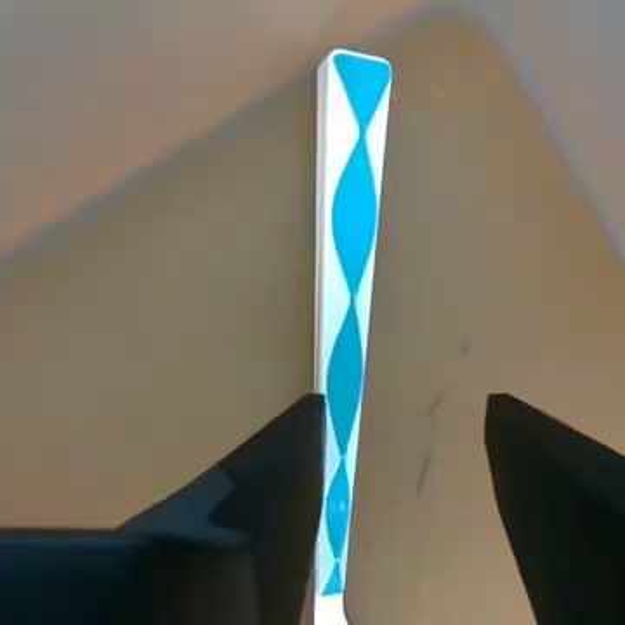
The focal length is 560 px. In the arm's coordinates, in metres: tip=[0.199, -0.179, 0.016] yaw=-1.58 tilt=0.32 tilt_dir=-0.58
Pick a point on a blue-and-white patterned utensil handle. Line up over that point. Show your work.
Blue-and-white patterned utensil handle: at (348, 276)
Where the gripper would land: (367, 381)
Error right in the picture: about -0.006 m
Error up in the picture: about 0.027 m
Picture right, in the arm's axes = (cos(yaw), sin(yaw)) = (cos(-1.58), sin(-1.58)) = (-0.009, -1.000)
Picture up, in the arm's axes = (-sin(yaw), cos(yaw)) = (1.000, -0.009)
Move = error right * picture right + error up * picture up = -0.006 * (-0.009, -1.000) + 0.027 * (1.000, -0.009) = (0.027, 0.006) m
Goal = tip + move = (0.199, -0.179) + (0.027, 0.006) = (0.226, -0.173) m
Length of the move = sqrt(0.027^2 + 0.006^2) = 0.028 m
Lined up before the move (within 0.02 m)? 0.028 >= 0.02, so no
